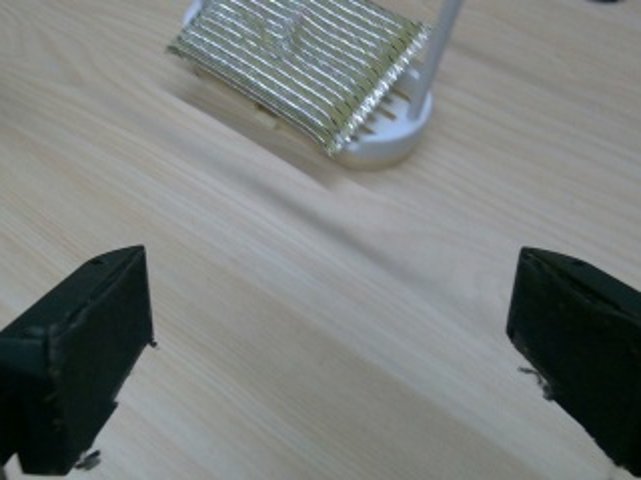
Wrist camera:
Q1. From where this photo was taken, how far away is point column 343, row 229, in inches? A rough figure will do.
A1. The depth is 9 in.

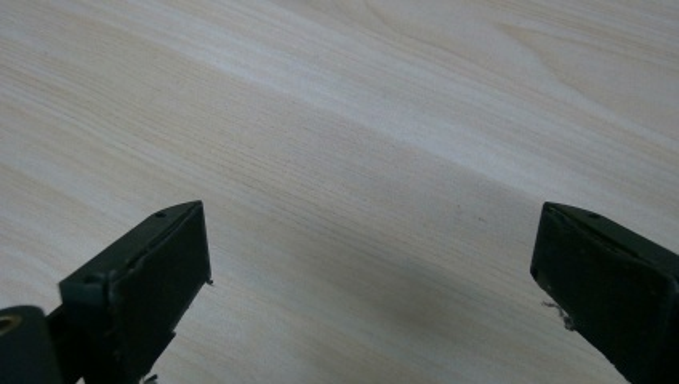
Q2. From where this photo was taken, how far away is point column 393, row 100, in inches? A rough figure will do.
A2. The depth is 6 in.

